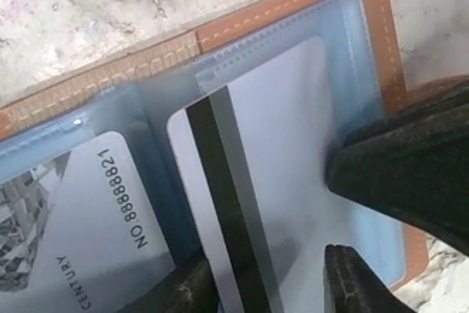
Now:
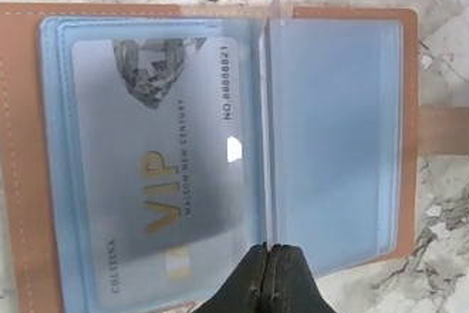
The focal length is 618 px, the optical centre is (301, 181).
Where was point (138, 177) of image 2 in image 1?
out of view
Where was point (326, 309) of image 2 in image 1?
on the gripper
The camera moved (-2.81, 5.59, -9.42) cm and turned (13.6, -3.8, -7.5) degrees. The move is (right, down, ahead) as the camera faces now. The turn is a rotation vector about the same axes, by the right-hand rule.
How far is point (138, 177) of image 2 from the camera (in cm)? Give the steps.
In image 1: out of view, so can't triangulate
Estimated depth ≈ 20.0 cm
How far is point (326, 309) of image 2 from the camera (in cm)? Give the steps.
In image 1: it moves with the camera, so can't triangulate
Estimated depth ≈ 10.0 cm
